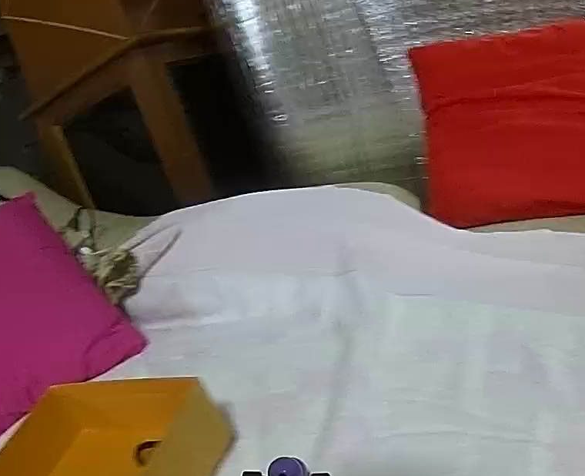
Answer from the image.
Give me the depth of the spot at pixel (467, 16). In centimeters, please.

The spot at pixel (467, 16) sits about 81.2 centimeters away.

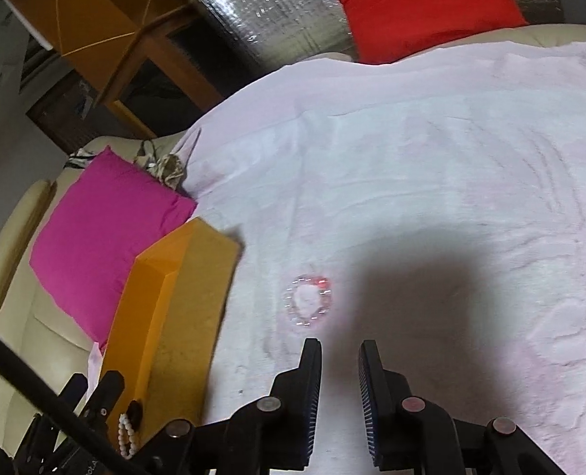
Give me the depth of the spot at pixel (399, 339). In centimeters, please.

The spot at pixel (399, 339) sits about 16.5 centimeters away.

